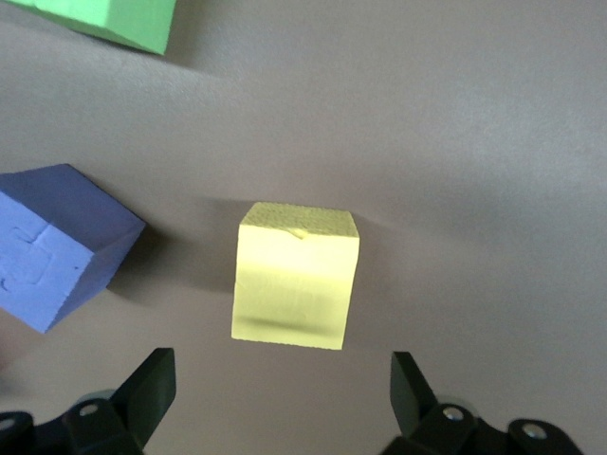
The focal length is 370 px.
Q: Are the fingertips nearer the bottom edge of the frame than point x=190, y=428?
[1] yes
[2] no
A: 2
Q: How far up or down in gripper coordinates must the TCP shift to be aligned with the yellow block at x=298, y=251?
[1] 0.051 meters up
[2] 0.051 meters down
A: 1
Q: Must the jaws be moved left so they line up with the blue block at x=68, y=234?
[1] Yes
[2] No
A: 1
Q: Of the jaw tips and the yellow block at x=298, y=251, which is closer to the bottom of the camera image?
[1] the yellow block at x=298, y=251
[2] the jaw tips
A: 2
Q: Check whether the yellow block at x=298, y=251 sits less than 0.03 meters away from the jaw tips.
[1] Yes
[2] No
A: 2
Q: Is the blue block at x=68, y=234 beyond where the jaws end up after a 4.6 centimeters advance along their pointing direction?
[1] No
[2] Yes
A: 1
